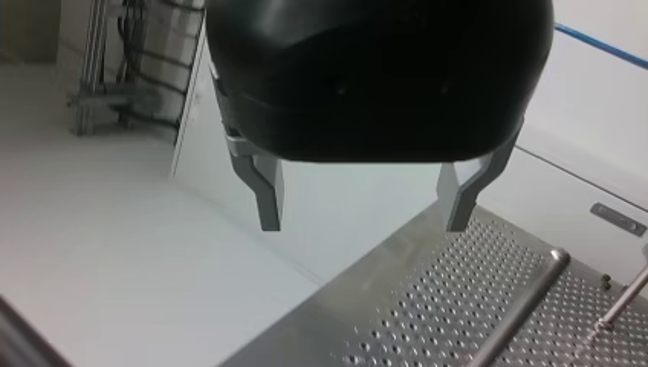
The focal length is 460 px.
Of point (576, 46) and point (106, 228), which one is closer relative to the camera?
point (576, 46)

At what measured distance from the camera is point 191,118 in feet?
5.368

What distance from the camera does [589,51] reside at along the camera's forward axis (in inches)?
48.24

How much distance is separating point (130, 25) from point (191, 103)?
0.459 metres

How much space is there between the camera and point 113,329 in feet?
3.545

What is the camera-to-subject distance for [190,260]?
1.398 metres

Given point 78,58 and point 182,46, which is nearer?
point 182,46

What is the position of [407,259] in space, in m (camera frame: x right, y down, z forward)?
(0.085, 0.067, 0.506)

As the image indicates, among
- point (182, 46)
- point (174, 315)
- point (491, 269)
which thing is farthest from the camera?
point (182, 46)

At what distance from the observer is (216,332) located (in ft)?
3.890

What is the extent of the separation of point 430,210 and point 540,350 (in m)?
0.247

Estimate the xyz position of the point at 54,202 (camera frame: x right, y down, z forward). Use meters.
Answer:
(-0.836, 0.014, 1.418)

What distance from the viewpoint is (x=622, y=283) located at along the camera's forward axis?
1067 mm

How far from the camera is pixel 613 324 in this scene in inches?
21.40

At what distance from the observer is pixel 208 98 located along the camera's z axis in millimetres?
1573

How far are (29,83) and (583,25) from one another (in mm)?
2136

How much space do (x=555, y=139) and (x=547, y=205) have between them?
27.6cm

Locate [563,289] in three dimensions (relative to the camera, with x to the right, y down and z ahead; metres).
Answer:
(0.293, 0.115, 0.585)

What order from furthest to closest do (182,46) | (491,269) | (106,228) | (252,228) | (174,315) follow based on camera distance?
(182,46), (252,228), (106,228), (174,315), (491,269)

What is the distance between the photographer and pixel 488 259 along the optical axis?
1.903 ft

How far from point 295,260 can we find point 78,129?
1009mm

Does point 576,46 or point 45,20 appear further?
point 45,20

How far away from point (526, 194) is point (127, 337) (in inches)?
39.26
